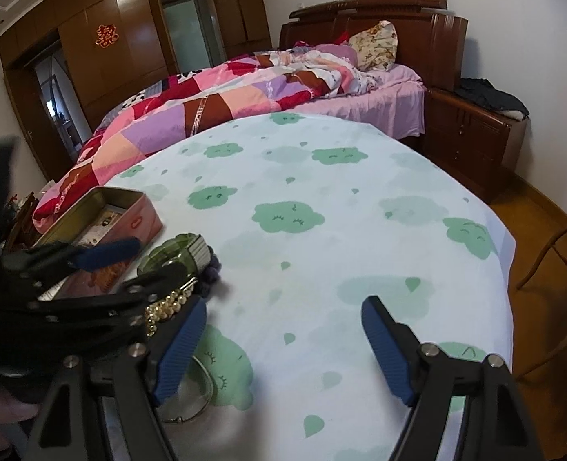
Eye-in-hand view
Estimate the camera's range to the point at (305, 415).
11.4cm
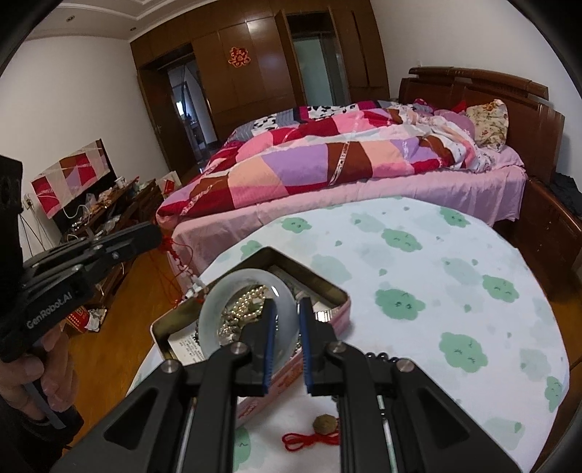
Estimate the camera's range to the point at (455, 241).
28.2cm
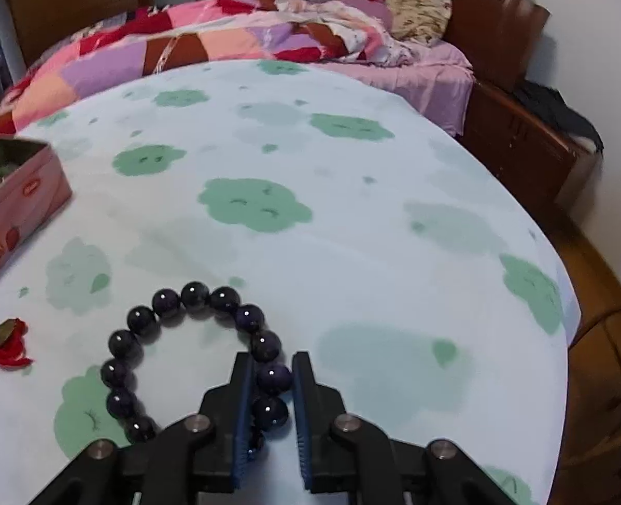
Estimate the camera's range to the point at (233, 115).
26.3cm
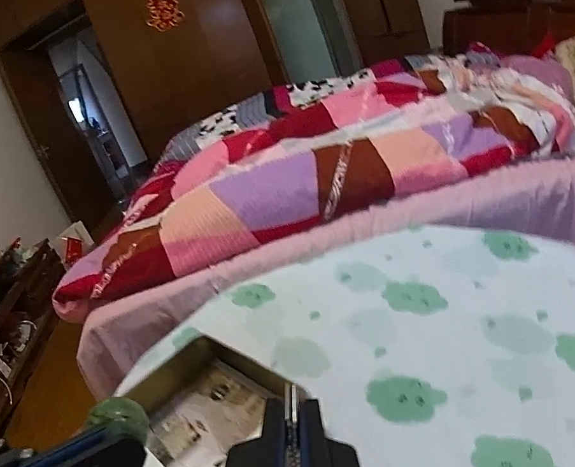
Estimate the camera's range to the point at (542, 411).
21.7cm
